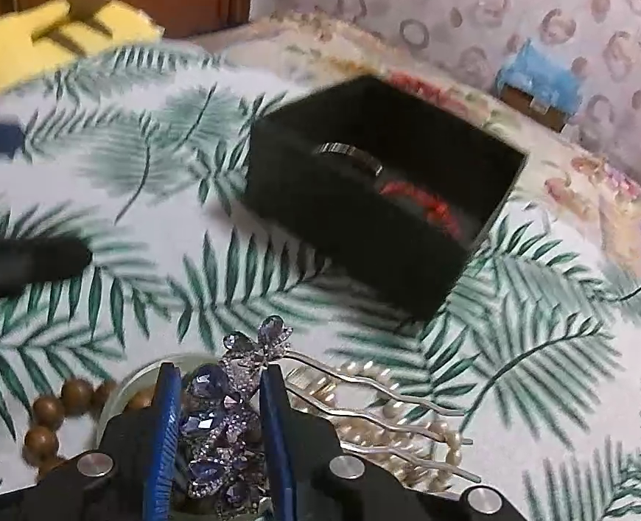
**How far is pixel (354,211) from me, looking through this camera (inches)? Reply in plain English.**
It's 8.5 in away.

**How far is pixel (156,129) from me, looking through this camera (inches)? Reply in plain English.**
It's 12.0 in away.

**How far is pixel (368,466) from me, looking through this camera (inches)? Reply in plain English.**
It's 3.2 in away.

